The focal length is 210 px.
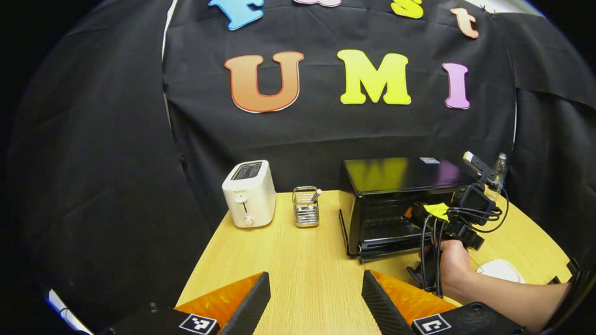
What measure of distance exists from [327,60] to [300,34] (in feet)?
0.58

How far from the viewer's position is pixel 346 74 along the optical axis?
0.75 m

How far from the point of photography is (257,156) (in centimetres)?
81.8

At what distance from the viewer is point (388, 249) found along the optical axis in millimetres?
386

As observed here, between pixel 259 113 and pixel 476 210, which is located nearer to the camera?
pixel 476 210

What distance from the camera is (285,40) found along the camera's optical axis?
0.69 meters

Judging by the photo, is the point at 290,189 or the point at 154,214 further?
the point at 290,189

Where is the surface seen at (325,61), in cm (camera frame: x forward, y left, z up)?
(72.6, -9.3, 48.2)

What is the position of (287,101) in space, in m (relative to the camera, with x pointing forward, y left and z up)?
(0.770, 0.046, 0.288)

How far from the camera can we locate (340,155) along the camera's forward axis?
83.2 cm

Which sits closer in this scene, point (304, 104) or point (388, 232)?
point (388, 232)

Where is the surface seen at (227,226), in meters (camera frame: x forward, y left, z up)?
(0.572, 0.214, -0.192)

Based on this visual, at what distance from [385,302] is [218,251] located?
1.580 ft

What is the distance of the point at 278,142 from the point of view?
80.8 centimetres

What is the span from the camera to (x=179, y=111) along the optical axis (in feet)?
2.37

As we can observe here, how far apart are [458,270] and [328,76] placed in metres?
0.80

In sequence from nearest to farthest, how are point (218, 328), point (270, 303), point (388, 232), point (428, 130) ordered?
1. point (218, 328)
2. point (270, 303)
3. point (388, 232)
4. point (428, 130)

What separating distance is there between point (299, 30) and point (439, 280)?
3.169ft

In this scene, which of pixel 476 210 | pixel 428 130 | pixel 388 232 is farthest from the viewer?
pixel 428 130

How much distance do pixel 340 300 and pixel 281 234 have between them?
10.24 inches

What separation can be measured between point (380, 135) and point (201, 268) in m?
0.82

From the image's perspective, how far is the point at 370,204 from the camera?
1.191 ft

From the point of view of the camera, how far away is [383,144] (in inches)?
32.34
